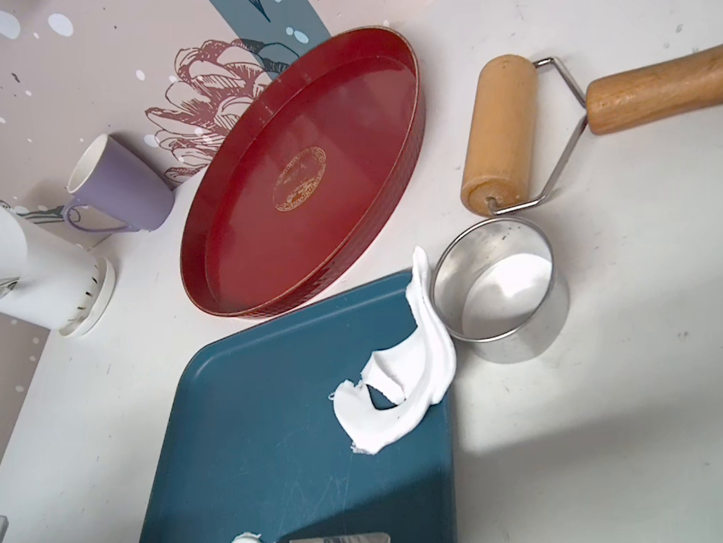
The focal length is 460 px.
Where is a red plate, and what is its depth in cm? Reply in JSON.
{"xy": [303, 184], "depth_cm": 45.4}
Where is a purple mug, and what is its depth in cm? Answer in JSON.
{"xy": [115, 184], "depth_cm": 57.3}
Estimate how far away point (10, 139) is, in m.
0.61
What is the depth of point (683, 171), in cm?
24.4
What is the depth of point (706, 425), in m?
0.20
